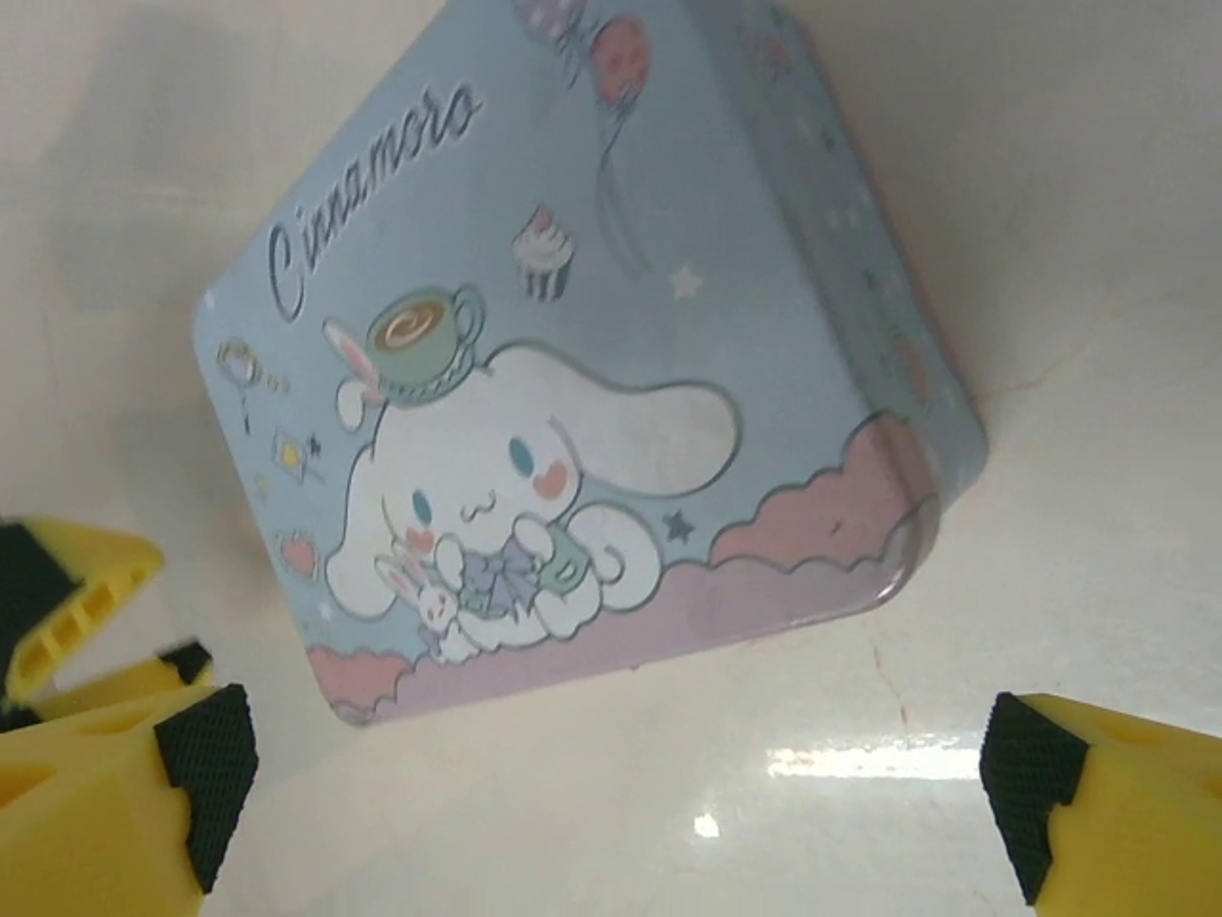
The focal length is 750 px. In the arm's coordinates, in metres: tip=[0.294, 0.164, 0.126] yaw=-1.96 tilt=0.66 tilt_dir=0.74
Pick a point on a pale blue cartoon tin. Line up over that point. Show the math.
Pale blue cartoon tin: pixel (573, 363)
Spot straight below the gripper: (753, 621)
Offset right in the picture ~ -0.037 m
Offset up in the picture ~ 0.041 m
Picture right, in the arm's axes = (cos(yaw), sin(yaw)) = (cos(-1.96), sin(-1.96)) = (-0.379, -0.925)
Picture up, in the arm's axes = (-sin(yaw), cos(yaw)) = (0.925, -0.379)
Move = offset right * picture right + offset up * picture up = -0.037 * (-0.379, -0.925) + 0.041 * (0.925, -0.379) = (0.052, 0.019) m
New position = tip + move = (0.294, 0.164) + (0.052, 0.019) = (0.346, 0.183) m
Length of the move = sqrt(0.052**2 + 0.019**2) = 0.055 m
Lined up before the move (within 0.02 m)? 0.055 >= 0.02, so no
